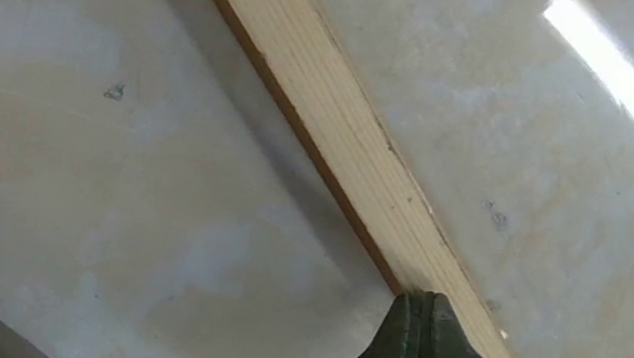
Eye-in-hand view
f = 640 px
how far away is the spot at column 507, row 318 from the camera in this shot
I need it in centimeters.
17.4 cm.
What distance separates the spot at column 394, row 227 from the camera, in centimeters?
14.7 cm.
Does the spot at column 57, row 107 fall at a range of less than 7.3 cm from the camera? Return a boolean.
False
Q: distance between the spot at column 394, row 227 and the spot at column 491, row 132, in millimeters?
42 mm.
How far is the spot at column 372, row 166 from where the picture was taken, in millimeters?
145 mm.
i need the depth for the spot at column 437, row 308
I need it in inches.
5.1 in.
